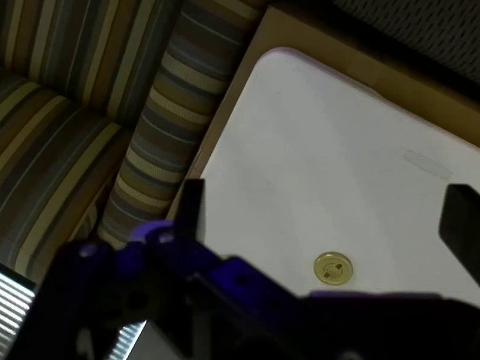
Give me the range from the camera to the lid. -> approx. 30.5 inches
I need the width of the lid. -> approx. 2.7 inches
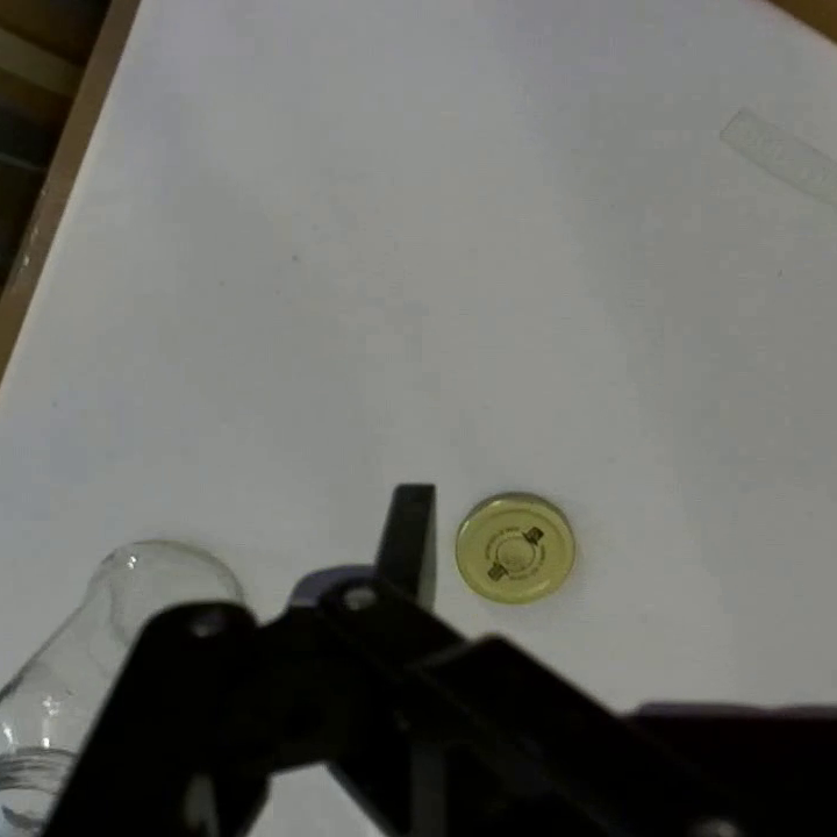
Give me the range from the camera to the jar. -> approx. 13.3 inches
